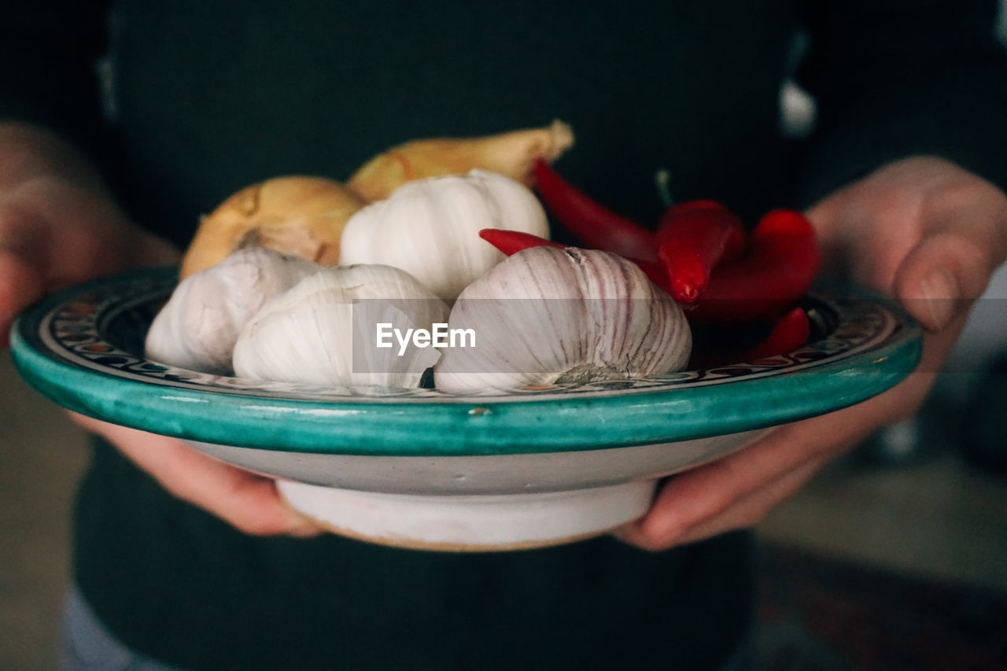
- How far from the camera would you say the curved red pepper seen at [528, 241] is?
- 0.285 meters
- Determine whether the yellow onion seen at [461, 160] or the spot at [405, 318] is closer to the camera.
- the spot at [405, 318]
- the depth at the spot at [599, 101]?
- 0.436 meters
